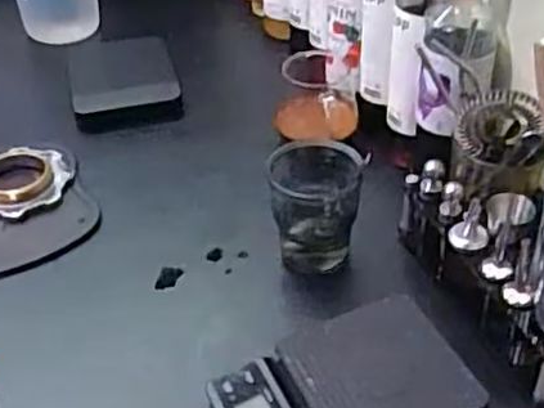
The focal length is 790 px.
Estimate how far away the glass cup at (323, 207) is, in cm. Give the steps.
Opposite edges: (313, 140), (313, 275)
True size ≈ 13.1 cm
Size in pixels = 275 - 140 = 135 px
Depth = focal length × true size / size in pixels = 790 × 13.1 / 135 = 76.7 cm
